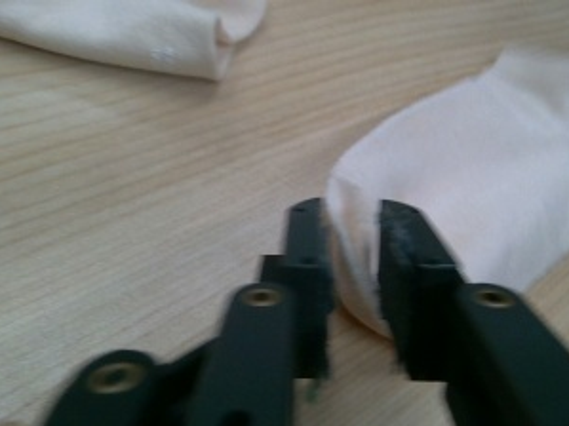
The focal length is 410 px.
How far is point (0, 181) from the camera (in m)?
0.112
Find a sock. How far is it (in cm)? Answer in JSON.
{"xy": [518, 156], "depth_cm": 16.7}
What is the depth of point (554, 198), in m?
0.160
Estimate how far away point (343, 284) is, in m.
0.102
